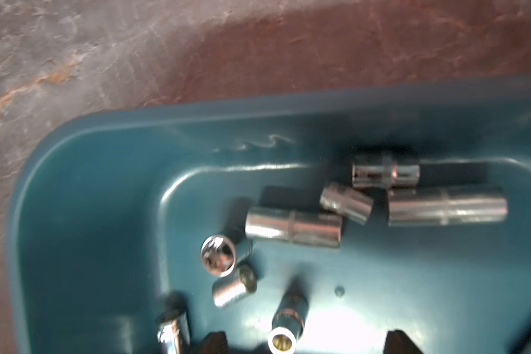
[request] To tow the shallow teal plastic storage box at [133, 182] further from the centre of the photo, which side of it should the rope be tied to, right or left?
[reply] left
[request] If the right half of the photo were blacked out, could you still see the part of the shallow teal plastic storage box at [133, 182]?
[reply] yes
